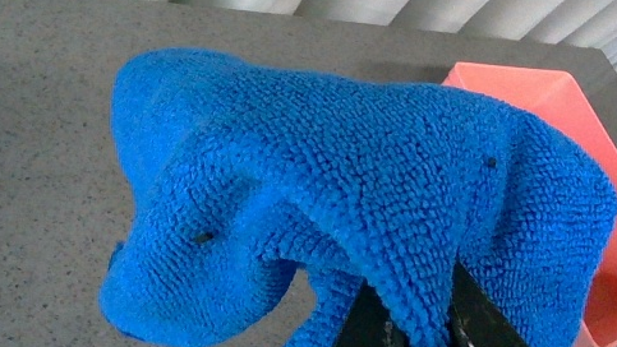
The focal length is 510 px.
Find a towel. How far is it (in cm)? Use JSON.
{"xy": [339, 188], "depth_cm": 8.2}
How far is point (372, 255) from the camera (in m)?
0.078
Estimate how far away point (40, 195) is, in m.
0.373
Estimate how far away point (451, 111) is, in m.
0.117
